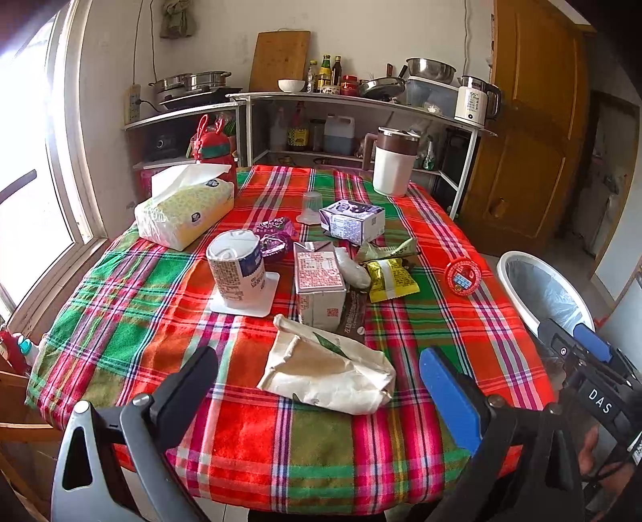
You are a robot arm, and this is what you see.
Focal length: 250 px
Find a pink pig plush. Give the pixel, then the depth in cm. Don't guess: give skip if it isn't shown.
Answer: skip
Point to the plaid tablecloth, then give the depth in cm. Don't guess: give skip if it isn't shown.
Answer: column 261, row 433, 14 cm
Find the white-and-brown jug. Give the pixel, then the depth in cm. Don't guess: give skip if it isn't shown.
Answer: column 395, row 160, 42 cm
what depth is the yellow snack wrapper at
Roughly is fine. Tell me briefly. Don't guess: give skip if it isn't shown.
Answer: I'd say 25 cm.
